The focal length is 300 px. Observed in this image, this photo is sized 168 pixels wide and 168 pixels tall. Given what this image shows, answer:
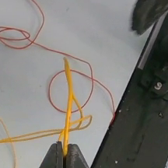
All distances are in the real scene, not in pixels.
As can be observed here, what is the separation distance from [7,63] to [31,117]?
0.099 m

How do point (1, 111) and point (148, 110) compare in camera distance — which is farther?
point (148, 110)

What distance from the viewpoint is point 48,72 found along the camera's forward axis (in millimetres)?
519

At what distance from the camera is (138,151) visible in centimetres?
52.6

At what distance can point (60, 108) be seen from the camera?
50.4cm

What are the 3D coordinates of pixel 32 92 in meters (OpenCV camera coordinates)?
(-0.085, 0.014, 0.496)

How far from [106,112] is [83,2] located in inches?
8.60

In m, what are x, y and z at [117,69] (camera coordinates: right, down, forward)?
(0.061, -0.025, 0.573)

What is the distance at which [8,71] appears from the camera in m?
0.494

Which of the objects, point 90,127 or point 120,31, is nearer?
point 90,127

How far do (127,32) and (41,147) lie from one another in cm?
28.8

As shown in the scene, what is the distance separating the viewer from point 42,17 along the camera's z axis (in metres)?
0.554

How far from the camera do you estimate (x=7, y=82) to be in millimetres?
486

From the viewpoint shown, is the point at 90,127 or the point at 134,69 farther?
the point at 134,69

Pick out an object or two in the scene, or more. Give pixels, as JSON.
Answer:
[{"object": "red cable", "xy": [3, 10]}, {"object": "limp yellow cable", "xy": [69, 100]}]

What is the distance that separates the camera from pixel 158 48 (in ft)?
1.979

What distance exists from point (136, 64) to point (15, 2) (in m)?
0.249

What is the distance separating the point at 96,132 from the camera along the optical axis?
0.512 metres
